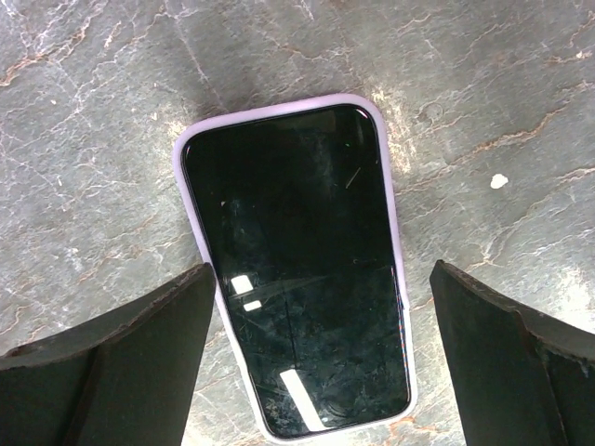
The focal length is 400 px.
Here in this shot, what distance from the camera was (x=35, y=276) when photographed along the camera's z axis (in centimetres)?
17.0

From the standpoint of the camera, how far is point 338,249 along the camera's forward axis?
0.156m

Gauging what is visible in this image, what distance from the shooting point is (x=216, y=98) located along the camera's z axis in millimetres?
147

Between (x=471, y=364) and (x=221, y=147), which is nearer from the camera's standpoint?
(x=471, y=364)

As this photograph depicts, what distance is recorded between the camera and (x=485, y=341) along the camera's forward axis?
0.097m

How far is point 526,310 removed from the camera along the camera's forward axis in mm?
95

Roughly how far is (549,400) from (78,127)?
0.532 ft

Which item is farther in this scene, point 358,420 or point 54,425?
point 358,420

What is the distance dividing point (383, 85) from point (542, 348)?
0.349 feet

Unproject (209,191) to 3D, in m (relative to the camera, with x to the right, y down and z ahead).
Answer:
(-0.031, -0.011, 0.147)

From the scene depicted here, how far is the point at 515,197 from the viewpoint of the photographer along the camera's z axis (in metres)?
0.162

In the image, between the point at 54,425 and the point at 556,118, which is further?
the point at 556,118

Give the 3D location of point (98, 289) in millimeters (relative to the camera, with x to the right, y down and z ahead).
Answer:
(-82, 28, 172)

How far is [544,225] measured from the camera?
167mm

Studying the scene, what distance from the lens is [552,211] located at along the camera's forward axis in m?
0.165

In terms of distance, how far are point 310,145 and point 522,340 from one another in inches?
3.64

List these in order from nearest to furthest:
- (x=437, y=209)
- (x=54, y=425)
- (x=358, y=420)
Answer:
(x=54, y=425), (x=437, y=209), (x=358, y=420)

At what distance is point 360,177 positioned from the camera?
14.7 cm

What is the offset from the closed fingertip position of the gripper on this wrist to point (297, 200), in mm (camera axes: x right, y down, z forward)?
(-10, -27, 0)

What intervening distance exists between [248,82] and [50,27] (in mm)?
66

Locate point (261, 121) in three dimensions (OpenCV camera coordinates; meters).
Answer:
(-0.012, -0.035, 0.140)

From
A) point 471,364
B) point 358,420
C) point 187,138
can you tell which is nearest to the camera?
point 471,364

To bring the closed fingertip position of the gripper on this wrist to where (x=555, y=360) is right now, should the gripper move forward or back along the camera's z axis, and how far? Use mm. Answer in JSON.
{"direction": "back", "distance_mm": 82}

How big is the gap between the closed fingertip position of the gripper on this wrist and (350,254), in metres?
0.015

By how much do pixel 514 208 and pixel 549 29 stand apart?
7.0 cm

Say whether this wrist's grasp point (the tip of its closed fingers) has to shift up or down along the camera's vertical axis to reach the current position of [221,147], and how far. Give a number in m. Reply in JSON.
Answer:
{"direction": "up", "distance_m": 0.045}

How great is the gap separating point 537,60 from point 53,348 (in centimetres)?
17.3
